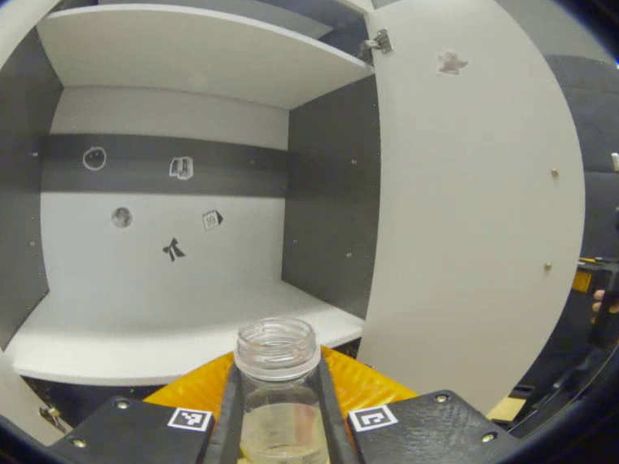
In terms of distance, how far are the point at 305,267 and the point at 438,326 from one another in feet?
0.967

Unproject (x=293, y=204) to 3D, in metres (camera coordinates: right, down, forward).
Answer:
(-0.033, -0.065, 0.542)

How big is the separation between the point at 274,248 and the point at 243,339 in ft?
1.511

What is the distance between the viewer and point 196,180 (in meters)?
0.447

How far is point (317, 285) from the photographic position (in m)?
0.481

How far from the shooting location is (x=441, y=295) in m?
0.273

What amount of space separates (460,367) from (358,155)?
37.3cm

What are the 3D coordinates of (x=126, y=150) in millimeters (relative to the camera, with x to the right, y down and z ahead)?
(-321, -164, 359)

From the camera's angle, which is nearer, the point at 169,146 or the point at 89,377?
the point at 89,377

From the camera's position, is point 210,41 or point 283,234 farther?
point 283,234

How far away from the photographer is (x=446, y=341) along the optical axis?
0.257 m

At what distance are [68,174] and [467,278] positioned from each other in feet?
2.032

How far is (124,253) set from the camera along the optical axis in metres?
0.386

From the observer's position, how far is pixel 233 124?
47.1 cm

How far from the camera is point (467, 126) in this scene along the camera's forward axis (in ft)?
0.780

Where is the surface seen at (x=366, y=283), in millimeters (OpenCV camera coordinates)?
(87, 89, 382)

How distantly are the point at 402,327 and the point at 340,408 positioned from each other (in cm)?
25.9

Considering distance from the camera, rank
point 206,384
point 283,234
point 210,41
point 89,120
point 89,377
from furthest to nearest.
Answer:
point 283,234, point 89,120, point 210,41, point 89,377, point 206,384

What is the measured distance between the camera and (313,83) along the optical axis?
1.350 ft

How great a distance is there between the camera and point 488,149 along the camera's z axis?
22.2 centimetres

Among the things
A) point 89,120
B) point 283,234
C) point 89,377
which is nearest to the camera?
point 89,377

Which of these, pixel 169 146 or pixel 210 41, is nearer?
pixel 210 41

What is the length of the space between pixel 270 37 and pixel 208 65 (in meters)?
0.131
